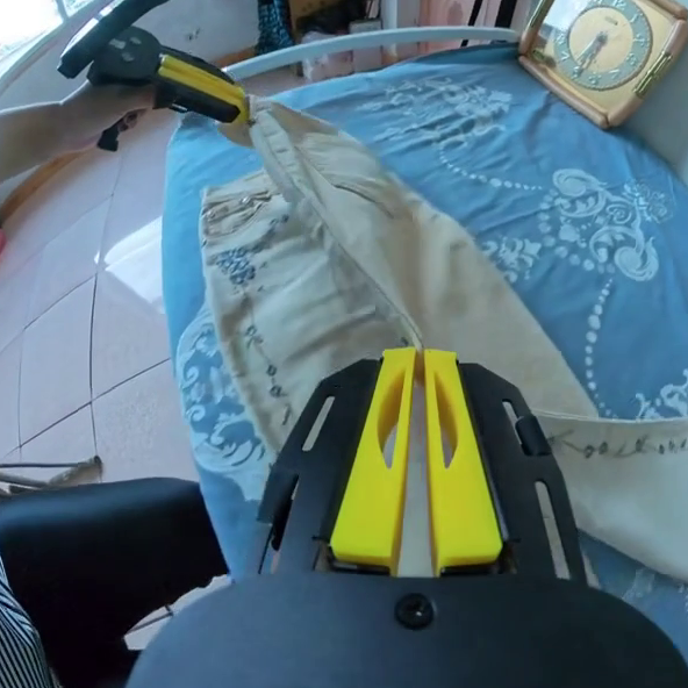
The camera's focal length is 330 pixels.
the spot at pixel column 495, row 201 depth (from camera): 15.1 inches
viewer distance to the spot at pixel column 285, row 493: 2.8 inches
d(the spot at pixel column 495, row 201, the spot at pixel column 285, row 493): 17.3 inches
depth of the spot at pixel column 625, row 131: 16.6 inches
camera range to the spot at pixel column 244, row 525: 11.4 inches
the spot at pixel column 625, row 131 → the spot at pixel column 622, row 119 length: 2.7 inches
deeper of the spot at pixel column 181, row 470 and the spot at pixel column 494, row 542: the spot at pixel column 181, row 470
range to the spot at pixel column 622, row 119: 15.0 inches
